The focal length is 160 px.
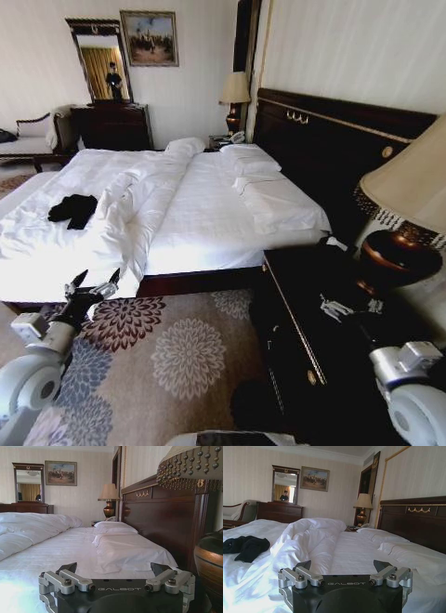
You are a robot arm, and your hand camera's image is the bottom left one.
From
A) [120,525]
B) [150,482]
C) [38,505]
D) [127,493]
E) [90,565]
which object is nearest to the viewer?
[90,565]

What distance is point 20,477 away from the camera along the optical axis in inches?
150.46

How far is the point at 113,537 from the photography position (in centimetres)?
120.7

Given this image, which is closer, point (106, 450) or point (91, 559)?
point (91, 559)

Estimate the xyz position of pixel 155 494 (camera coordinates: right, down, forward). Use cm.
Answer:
(36.3, -29.2, 130.1)

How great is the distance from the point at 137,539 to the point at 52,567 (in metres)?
0.627

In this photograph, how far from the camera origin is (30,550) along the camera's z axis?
3.860ft

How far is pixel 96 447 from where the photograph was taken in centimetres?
399.7

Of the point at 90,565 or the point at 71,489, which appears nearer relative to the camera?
the point at 90,565

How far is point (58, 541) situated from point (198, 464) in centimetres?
138.6

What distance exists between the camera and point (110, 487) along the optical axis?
2.878 metres

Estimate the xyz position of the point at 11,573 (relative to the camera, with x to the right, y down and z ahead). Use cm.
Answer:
(-52.0, 22.6, 78.3)

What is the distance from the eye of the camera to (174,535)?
100.8cm

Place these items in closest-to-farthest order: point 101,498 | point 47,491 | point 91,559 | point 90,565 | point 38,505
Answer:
point 90,565 → point 91,559 → point 101,498 → point 38,505 → point 47,491

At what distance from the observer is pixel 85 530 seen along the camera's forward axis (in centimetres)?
215.5

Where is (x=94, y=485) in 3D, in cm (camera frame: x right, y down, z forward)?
(-46.2, -117.3, 414.7)

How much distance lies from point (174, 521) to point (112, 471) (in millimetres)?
3444

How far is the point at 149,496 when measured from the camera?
142.0 centimetres

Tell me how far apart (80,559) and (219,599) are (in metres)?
0.796

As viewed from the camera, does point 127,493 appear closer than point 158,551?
No

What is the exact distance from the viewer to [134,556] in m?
0.875

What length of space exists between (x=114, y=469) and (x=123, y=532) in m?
2.773

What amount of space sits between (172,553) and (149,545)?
0.543 ft
